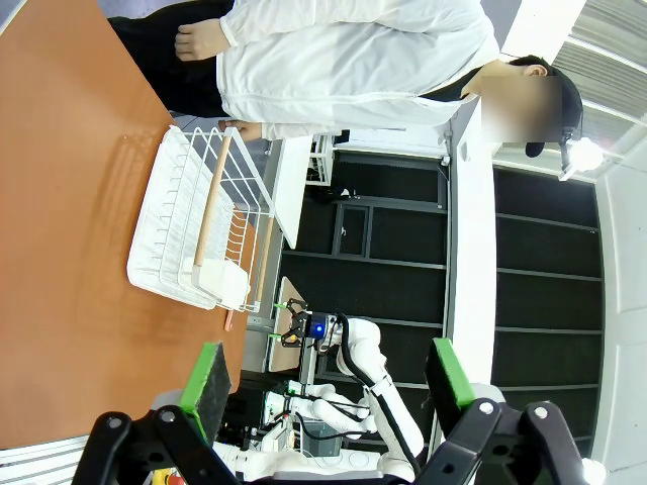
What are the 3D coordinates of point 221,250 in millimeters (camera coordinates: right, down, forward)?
(-285, 6, 1004)

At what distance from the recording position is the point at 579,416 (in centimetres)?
267.8

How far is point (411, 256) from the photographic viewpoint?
3407 millimetres

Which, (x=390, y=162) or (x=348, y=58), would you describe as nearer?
(x=348, y=58)

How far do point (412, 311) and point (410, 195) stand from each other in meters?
1.169

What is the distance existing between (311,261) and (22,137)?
318.7 centimetres

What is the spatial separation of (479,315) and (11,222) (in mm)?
3239

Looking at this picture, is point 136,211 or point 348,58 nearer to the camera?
point 136,211

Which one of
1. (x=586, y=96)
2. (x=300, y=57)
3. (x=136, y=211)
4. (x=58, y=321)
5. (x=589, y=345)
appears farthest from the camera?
(x=589, y=345)

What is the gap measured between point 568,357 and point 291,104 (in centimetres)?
346.3

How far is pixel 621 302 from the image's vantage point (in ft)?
8.742

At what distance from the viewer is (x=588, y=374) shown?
9.136 feet

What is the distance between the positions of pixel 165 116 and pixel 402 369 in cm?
297.4

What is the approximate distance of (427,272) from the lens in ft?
10.972

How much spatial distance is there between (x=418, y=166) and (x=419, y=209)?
50.5 cm

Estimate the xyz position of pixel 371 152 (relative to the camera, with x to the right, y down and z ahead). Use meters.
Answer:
(0.506, -1.005, 3.735)

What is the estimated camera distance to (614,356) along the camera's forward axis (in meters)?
2.600

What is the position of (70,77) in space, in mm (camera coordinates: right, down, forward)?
(-333, -225, 363)

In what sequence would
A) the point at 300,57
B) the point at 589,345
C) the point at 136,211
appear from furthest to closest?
the point at 589,345 > the point at 300,57 > the point at 136,211

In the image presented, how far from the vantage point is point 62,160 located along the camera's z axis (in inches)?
15.06

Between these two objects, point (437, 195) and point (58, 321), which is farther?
point (437, 195)

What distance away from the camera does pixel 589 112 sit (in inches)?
101.37

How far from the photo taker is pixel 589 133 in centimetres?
283.1
